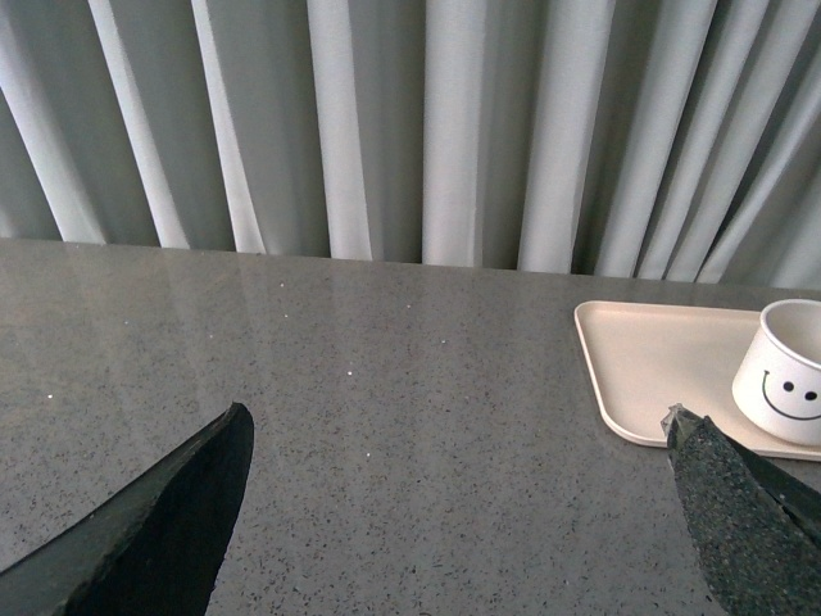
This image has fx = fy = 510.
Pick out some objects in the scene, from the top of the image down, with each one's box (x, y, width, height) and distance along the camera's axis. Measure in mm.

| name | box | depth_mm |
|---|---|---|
| white smiley face mug | [732, 299, 89, 146] | 401 |
| beige tray | [575, 302, 246, 159] | 517 |

